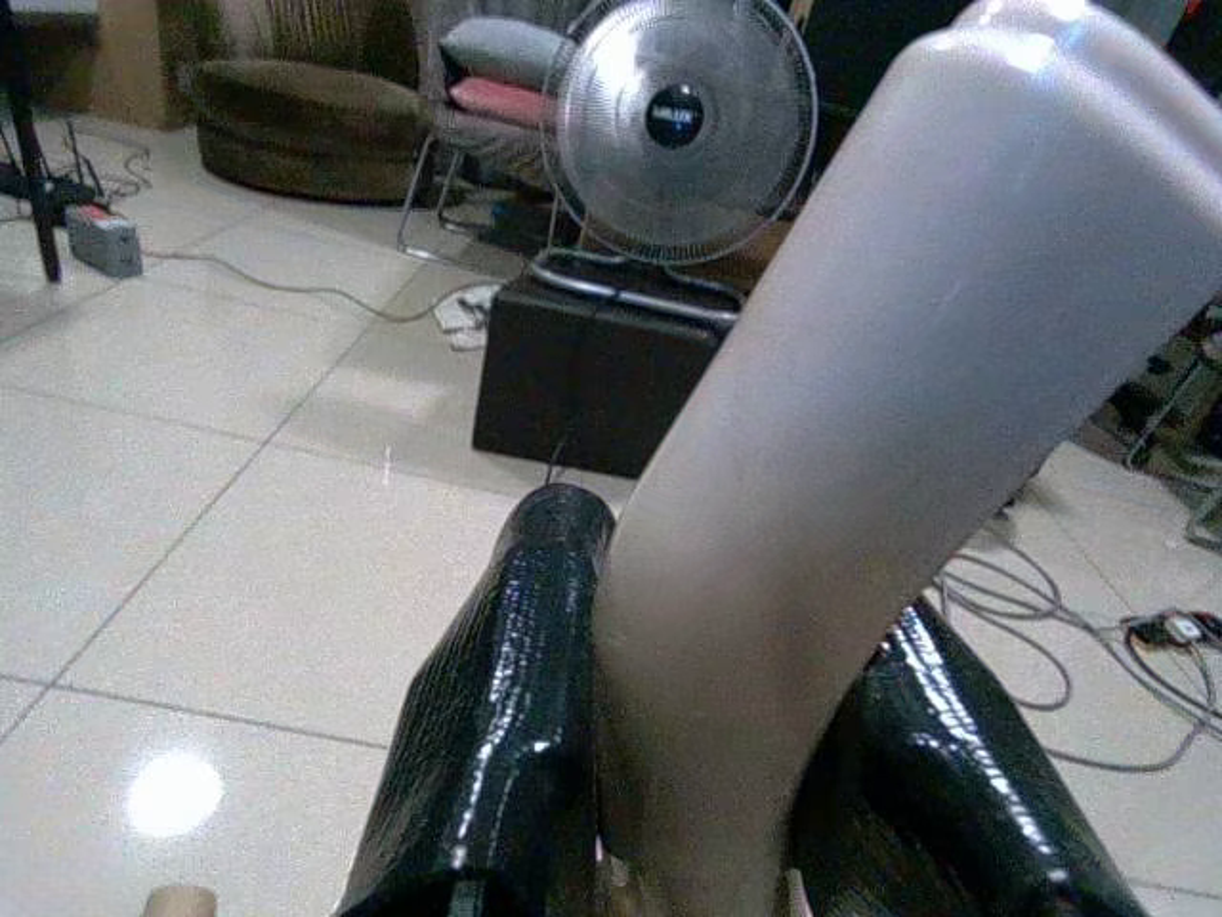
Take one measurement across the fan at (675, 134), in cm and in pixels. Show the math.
Actual size: about 41.3 cm
Edge pixels: (543, 134), (814, 134)
Size in pixels = 814 - 543 = 271 px
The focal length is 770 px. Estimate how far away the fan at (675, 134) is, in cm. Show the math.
Depth = focal length * actual size / size in pixels = 770 * 41.3 / 271 = 117.3 cm
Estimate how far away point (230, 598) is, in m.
0.910
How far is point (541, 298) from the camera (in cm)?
117.9
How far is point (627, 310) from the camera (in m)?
1.201
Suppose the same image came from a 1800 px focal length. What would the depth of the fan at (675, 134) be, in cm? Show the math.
Depth = focal length * actual size / size in pixels = 1800 * 41.3 / 271 = 274.3 cm
